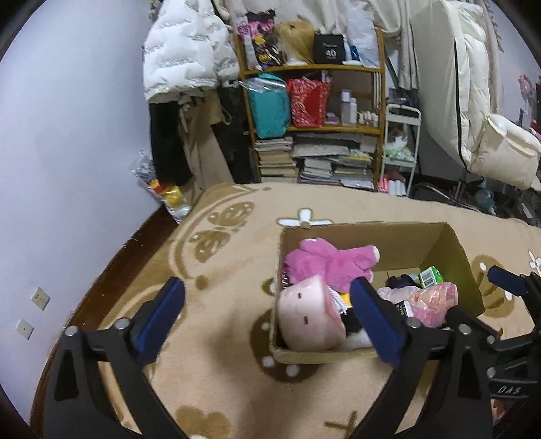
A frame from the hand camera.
The depth offset of the box at (389,236) relative to the pink cushion at (309,317) is 0.07 m.
In this photo, of the magenta plush at (325,263) and the snack bag at (169,196), the more distant one is the snack bag.
The direct distance between the snack bag at (169,196) and the spot at pixel (230,283) works out to 0.91 m.
Of the spot at pixel (232,301) and the spot at pixel (262,382), the shallower in depth is the spot at pixel (262,382).
The photo places the spot at pixel (424,217) at a depth of 0.39 m.
The distance between the camera and the spot at pixel (230,283) comes out to 0.32 m.
